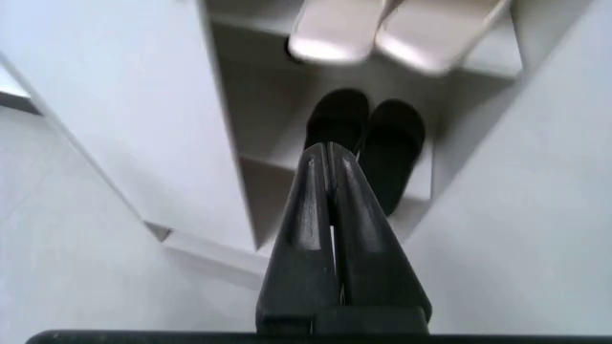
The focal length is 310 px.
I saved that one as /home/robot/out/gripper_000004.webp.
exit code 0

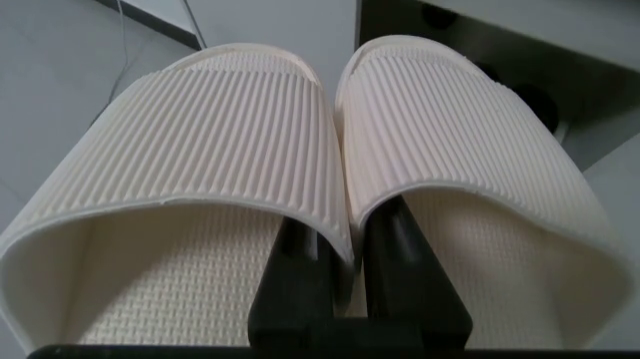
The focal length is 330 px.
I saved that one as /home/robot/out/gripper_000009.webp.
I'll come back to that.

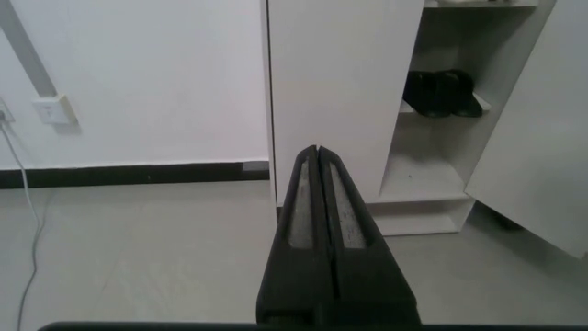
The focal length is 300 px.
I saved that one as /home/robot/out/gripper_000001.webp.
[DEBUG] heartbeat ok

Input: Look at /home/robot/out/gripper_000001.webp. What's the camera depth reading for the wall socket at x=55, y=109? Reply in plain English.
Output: The camera is separated from the wall socket at x=55, y=109 by 75.5 cm.
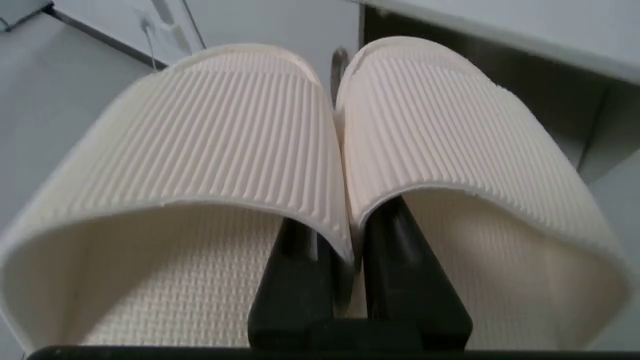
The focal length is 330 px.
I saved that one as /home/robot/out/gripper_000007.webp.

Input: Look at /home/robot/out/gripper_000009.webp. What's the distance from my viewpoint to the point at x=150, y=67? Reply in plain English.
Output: Relative to the camera, the point at x=150, y=67 sits at a depth of 108.7 cm.
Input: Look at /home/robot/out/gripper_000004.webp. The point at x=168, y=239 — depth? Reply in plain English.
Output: The point at x=168, y=239 lies at roughly 76.4 cm from the camera.
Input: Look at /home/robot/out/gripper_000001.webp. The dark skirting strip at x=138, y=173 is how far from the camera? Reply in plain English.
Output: The estimated depth of the dark skirting strip at x=138, y=173 from the camera is 89.8 cm.
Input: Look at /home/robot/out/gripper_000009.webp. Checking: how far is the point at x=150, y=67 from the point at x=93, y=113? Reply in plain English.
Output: Measured point to point, the point at x=150, y=67 and the point at x=93, y=113 are 25.2 cm apart.
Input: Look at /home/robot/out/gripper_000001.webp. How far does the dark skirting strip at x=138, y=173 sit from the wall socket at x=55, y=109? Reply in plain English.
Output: Going straight from the wall socket at x=55, y=109 to the dark skirting strip at x=138, y=173 covers 25.4 cm.
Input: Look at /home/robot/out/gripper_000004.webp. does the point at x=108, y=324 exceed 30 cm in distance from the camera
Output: yes
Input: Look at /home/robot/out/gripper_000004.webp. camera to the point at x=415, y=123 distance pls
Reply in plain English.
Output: Measured from the camera, the point at x=415, y=123 is 48.4 cm away.
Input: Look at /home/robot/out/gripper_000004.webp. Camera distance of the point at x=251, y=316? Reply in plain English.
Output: Along the camera's viewing axis, the point at x=251, y=316 is 67.7 cm out.
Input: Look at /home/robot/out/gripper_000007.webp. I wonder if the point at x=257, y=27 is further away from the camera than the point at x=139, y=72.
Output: no
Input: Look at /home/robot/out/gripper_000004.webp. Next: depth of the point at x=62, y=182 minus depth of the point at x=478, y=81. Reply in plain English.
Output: The point at x=62, y=182 is more remote from the camera than the point at x=478, y=81 by 49.9 cm.
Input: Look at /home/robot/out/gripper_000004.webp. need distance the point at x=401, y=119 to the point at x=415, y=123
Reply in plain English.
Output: Measured point to point, the point at x=401, y=119 and the point at x=415, y=123 are 2.3 cm apart.
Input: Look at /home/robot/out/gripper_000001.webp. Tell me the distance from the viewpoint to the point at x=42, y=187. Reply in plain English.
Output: The point at x=42, y=187 is at a depth of 91.1 cm.
